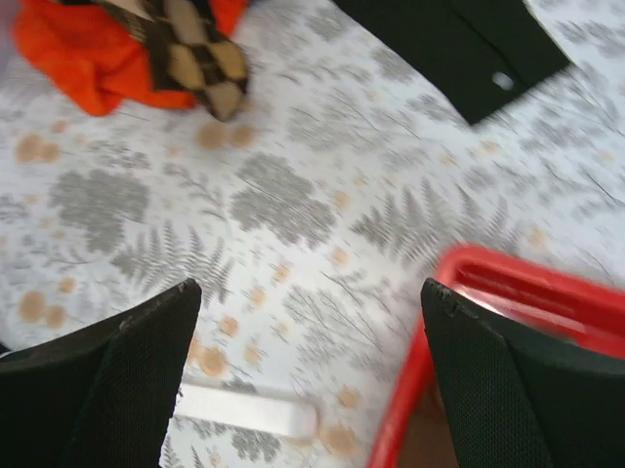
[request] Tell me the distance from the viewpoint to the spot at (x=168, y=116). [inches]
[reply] 18.6 inches
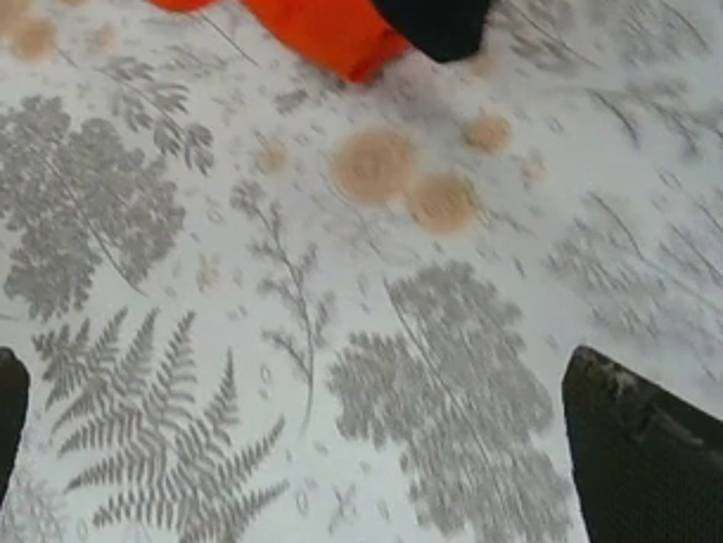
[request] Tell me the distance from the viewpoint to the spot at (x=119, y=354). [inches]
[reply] 17.4 inches
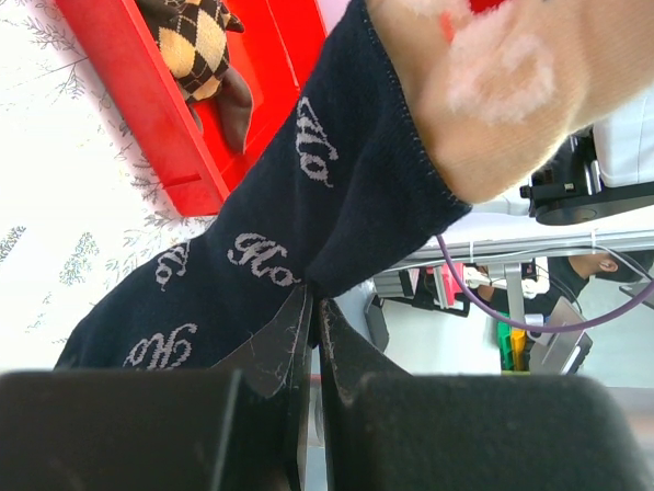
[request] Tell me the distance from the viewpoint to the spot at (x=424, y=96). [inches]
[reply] 4.1 inches
